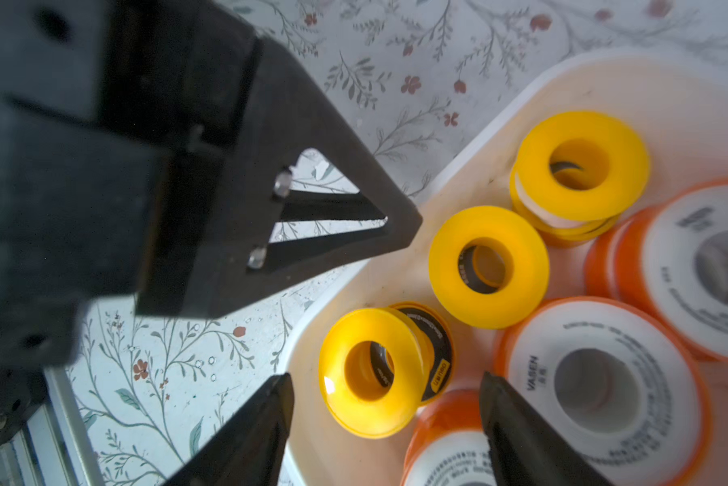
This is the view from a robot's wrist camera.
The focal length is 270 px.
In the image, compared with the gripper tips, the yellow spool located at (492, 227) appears higher.
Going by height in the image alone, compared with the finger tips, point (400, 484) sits lower.
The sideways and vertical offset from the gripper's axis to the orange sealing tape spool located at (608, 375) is 0.106 m to the right and 0.025 m down.
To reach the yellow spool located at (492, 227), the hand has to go right.
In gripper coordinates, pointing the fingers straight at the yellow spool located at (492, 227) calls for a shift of 0.055 m to the right and 0.030 m up.
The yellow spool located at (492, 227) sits 0.141 m from the camera.
